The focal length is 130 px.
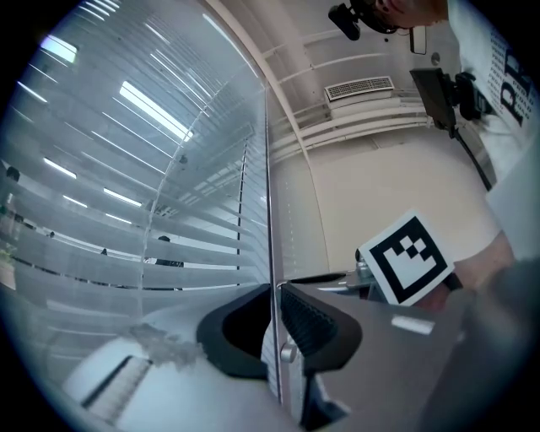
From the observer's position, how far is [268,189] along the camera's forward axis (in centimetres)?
23.1

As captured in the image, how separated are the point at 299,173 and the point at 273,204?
61.8cm

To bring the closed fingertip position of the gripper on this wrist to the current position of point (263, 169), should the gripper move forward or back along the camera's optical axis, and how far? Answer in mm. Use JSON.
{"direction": "forward", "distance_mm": 139}

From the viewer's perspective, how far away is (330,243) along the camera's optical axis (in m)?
1.300

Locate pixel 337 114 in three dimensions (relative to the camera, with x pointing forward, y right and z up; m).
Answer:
(1.222, 0.810, 1.278)

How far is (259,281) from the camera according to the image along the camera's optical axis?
0.581 feet

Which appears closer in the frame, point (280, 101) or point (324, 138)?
point (280, 101)

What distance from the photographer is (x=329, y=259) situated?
1.246 metres

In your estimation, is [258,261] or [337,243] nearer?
[258,261]

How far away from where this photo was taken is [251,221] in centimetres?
21.1

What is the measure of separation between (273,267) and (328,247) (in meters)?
1.288

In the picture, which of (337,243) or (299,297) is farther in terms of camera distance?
(337,243)

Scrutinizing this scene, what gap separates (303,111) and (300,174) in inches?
57.13

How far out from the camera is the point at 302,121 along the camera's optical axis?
161.6 centimetres

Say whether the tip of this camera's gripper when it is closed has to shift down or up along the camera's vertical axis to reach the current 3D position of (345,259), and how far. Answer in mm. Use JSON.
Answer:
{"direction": "down", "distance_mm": 389}

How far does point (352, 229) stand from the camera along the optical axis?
126.3 centimetres

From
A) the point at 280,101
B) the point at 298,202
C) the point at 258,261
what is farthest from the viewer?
the point at 280,101

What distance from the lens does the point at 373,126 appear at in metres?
1.170

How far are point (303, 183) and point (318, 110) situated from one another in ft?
5.197

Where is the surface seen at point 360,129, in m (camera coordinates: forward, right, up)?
(1.239, 1.121, 1.118)

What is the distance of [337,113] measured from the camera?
1214mm

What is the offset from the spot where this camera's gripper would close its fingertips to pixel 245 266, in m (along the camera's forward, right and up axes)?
(0.060, -0.045, -0.016)

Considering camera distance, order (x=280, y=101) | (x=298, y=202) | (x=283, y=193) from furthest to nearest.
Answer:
(x=280, y=101) > (x=298, y=202) > (x=283, y=193)

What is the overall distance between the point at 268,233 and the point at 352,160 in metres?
1.928

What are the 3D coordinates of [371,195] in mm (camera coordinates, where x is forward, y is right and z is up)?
(1288, 1183, 261)

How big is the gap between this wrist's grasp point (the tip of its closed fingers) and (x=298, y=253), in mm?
303

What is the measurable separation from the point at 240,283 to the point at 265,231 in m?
0.088
